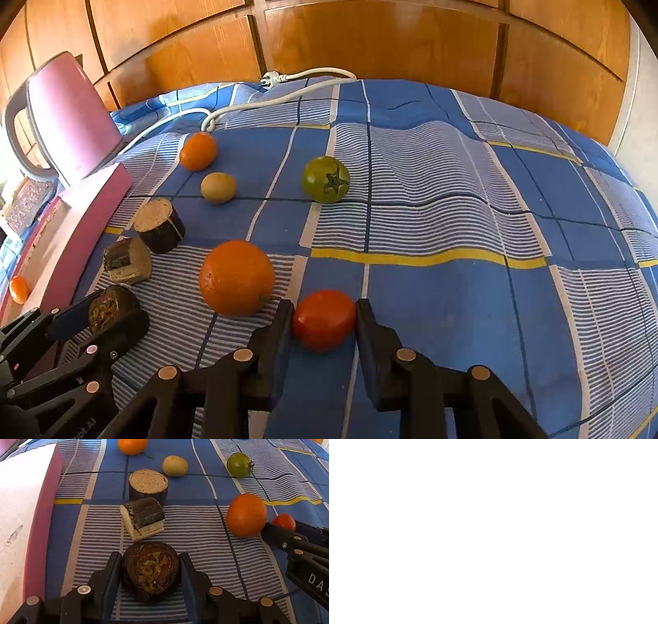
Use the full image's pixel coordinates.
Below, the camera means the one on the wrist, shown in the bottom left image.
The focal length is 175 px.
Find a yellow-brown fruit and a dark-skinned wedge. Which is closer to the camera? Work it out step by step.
Yellow-brown fruit: pixel (175, 466), depth ≈ 18.7 cm
Dark-skinned wedge: pixel (143, 517), depth ≈ 11.9 cm
Compare the depths: 11.9 < 18.7
Answer: dark-skinned wedge
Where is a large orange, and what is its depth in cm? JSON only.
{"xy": [246, 515], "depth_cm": 12.6}
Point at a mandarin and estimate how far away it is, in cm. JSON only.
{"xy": [132, 440], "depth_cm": 20.8}
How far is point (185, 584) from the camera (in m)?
0.092
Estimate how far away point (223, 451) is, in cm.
24.4
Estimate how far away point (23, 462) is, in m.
0.180
